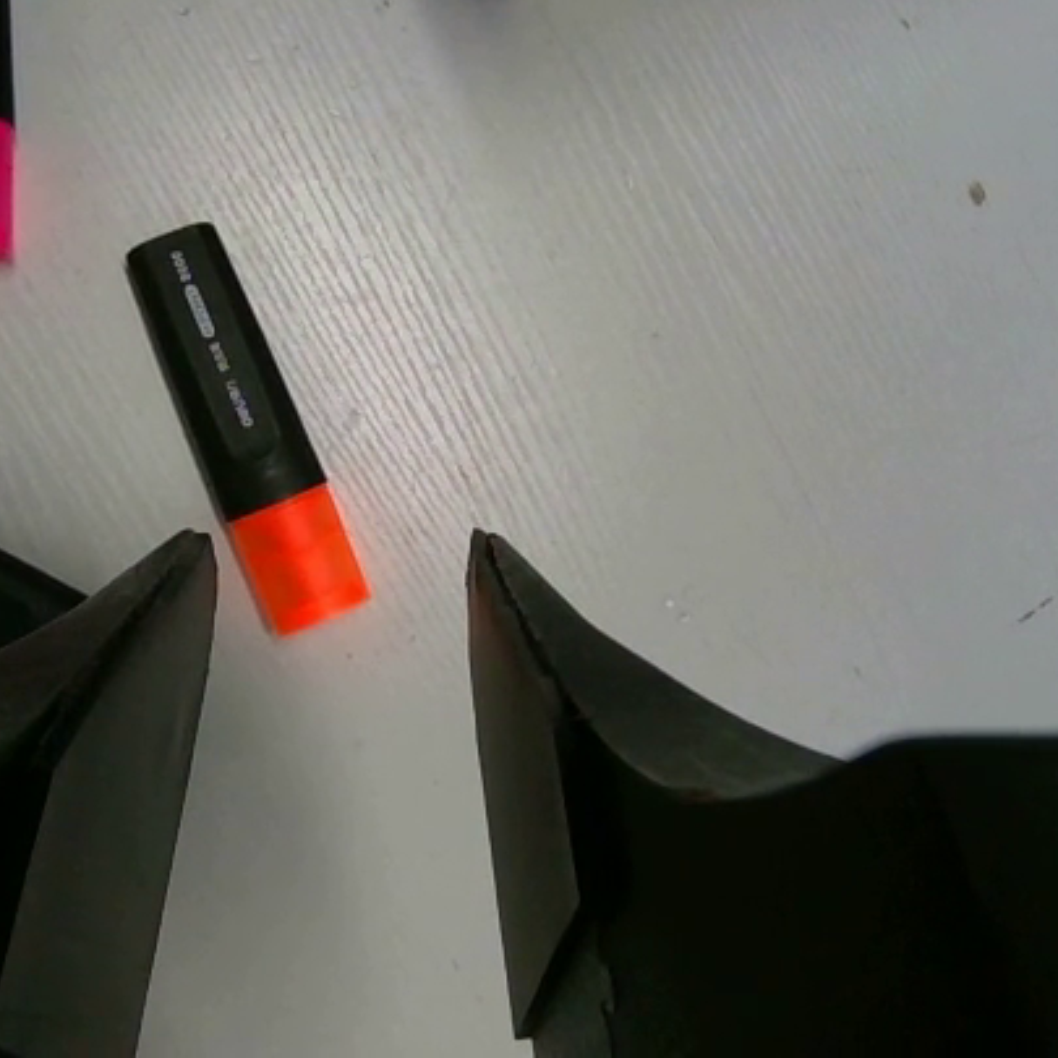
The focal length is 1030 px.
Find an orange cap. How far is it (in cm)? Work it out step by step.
Pixel: (296, 557)
Opposite edges: (276, 504), (323, 621)
Apparent span = sqrt((323 - 276)**2 + (621 - 504)**2) = 126 px
Physical span ~ 3.1 cm
Distance = focal length * physical span / apparent span = 1030 * 3.1 / 126 = 25.3 cm
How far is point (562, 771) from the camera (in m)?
0.076
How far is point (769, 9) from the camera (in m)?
0.297
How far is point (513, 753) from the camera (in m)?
0.102
